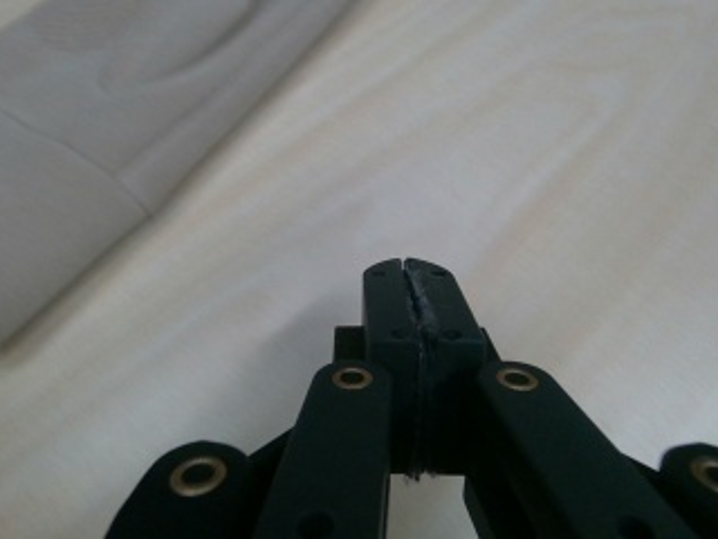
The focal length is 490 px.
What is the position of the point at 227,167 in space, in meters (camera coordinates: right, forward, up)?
(-0.041, 0.152, 0.032)

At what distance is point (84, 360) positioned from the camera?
12.5cm

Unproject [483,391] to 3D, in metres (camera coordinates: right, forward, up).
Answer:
(0.018, 0.069, -0.017)

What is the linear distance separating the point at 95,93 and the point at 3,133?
1.23 inches

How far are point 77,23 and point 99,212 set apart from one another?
0.286ft

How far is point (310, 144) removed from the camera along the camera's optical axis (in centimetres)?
15.6

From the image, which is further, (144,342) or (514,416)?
(144,342)

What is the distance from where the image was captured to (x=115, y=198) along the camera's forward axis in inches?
5.74

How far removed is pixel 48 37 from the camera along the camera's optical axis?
177 millimetres

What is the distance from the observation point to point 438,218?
14.4 cm

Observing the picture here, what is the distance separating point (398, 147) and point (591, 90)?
0.073 metres

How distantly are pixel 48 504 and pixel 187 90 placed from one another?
5.01 inches

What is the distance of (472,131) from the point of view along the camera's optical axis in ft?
0.521

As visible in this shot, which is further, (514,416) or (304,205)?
(304,205)

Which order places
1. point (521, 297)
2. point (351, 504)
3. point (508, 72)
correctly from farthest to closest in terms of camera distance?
point (508, 72), point (521, 297), point (351, 504)

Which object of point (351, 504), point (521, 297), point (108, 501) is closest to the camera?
point (351, 504)

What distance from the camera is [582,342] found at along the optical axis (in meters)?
0.128

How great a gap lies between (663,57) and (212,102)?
0.162 meters

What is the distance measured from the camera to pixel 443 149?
15.5 cm

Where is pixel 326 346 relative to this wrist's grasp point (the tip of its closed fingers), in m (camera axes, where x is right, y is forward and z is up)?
(-0.019, 0.014, -0.013)

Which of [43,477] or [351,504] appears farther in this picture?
[43,477]

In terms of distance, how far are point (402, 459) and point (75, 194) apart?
5.02 inches

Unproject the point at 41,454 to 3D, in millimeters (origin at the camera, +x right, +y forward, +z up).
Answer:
(-76, 116, -44)

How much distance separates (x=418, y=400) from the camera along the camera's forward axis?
7.8cm

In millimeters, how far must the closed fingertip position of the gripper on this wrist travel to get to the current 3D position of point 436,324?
32

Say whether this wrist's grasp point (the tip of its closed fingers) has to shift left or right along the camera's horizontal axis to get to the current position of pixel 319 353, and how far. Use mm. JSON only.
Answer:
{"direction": "left", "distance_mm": 20}

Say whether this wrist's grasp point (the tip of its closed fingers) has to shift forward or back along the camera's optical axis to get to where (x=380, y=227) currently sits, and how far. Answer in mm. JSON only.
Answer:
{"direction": "forward", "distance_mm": 29}
